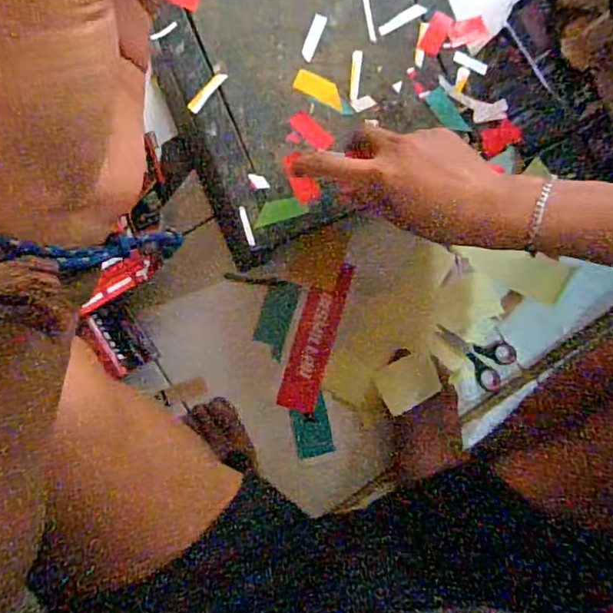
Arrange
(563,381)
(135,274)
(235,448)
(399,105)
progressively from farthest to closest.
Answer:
(235,448) > (135,274) > (399,105) > (563,381)

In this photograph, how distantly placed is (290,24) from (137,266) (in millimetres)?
278

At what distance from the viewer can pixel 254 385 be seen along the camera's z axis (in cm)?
70.4

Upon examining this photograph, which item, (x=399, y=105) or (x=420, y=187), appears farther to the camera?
(x=399, y=105)

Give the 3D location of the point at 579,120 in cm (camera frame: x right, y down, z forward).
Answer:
(29.9, -20.4, 60.6)

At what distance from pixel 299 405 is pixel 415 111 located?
0.383 m

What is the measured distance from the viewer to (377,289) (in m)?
0.720

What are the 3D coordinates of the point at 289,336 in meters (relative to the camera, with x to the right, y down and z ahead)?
(-0.022, 0.038, 0.710)

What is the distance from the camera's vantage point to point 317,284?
70.7 cm

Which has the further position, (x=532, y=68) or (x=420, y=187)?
(x=532, y=68)

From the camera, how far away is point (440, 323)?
742 millimetres

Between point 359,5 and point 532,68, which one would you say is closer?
point 359,5

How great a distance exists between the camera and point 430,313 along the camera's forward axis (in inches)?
29.10

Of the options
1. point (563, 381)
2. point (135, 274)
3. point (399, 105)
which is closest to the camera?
point (563, 381)

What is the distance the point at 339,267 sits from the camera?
0.708 metres

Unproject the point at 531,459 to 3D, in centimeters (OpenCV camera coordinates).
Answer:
(19.9, 13.5, 48.8)

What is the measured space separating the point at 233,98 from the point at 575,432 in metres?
0.413

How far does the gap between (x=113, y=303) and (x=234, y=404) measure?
0.681 ft

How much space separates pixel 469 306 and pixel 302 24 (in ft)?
1.363

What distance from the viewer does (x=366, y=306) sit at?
71.9 centimetres

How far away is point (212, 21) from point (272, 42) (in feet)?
0.183

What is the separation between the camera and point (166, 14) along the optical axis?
0.485 m

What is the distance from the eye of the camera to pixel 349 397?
0.712 metres
